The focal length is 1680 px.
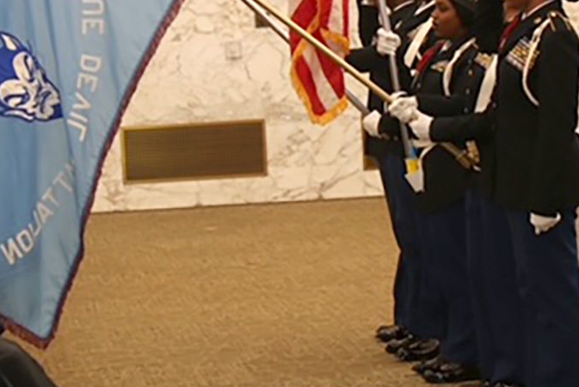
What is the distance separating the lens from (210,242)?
11.3 meters

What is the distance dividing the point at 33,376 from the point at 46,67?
999 mm

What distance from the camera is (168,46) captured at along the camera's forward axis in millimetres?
13320

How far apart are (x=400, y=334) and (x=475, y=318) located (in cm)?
113

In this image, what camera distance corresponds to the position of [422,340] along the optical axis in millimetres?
7123

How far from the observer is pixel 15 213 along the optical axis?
5082 millimetres

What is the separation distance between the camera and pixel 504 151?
5.71m

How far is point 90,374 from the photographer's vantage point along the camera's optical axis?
23.5 feet

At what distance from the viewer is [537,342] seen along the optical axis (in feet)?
18.6

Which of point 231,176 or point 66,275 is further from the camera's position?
point 231,176

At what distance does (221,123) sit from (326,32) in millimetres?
6326

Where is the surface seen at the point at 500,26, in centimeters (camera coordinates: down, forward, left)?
(-62, 618, -78)

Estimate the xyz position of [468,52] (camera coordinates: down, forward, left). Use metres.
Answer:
(-0.53, 6.31, -0.68)

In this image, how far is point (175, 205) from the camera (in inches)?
533

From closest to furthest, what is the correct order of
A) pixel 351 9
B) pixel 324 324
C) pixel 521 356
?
pixel 521 356, pixel 324 324, pixel 351 9

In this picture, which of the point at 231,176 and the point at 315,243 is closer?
the point at 315,243

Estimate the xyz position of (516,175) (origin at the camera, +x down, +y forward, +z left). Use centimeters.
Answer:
(-6, 563, -77)

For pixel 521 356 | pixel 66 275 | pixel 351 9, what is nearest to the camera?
pixel 66 275

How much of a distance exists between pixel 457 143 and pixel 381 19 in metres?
1.07

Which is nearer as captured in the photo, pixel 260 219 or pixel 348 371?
pixel 348 371

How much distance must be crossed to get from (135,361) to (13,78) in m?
2.50

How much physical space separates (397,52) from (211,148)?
256 inches

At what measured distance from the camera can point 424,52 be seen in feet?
22.3
